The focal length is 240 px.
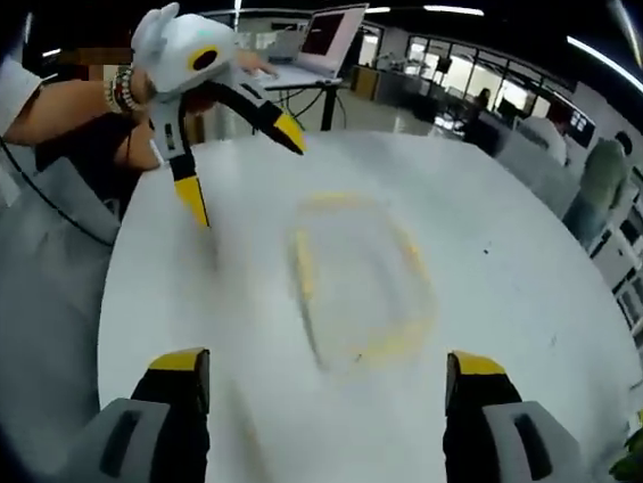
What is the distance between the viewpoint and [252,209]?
0.359 metres

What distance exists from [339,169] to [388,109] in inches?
175.82

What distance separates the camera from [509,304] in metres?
0.277

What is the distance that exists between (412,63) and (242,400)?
583.2 cm

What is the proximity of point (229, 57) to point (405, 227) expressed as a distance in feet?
1.099

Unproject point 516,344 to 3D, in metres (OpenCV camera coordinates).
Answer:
(0.271, 0.140, 0.230)

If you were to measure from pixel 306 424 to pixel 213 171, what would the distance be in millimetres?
449

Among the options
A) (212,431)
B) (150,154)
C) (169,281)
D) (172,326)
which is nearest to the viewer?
(212,431)

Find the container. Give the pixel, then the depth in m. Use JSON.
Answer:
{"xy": [359, 280], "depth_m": 0.286}

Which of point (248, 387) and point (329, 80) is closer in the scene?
point (248, 387)

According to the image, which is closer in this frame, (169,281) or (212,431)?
(212,431)

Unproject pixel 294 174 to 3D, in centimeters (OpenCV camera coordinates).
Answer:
(-5.1, -12.6, 44.3)

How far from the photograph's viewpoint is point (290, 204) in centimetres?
37.6

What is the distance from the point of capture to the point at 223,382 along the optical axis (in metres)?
0.184

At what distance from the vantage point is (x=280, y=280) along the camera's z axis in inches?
10.78

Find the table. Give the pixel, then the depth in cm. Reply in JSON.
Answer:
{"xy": [519, 256], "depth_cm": 36.1}

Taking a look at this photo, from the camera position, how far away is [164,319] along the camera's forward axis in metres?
0.217

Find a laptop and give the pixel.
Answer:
(330, 34)

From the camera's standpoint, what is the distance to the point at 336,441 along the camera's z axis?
0.157 meters

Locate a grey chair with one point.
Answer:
(29, 280)

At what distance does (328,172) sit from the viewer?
0.462m
